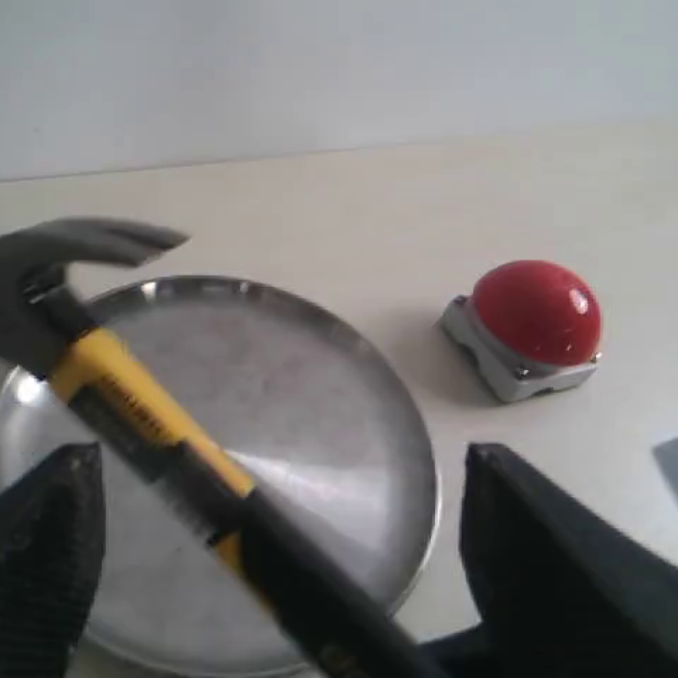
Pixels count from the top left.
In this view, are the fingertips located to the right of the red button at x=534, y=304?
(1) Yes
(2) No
(2)
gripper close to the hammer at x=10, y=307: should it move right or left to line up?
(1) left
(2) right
(1)
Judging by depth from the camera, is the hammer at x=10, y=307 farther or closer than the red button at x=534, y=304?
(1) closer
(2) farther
(1)
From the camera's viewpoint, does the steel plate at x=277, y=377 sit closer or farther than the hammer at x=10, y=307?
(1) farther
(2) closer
(1)
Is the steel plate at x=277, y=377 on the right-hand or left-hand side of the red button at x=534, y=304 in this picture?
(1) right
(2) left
(2)
